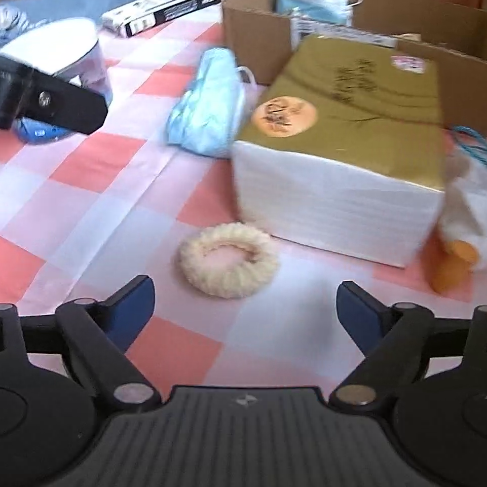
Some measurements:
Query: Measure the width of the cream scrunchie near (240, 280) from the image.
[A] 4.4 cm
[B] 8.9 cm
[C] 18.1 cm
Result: A
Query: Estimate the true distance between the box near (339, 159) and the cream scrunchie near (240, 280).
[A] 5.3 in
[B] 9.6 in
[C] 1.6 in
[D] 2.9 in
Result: D
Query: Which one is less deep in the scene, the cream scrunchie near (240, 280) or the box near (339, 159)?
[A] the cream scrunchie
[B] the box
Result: B
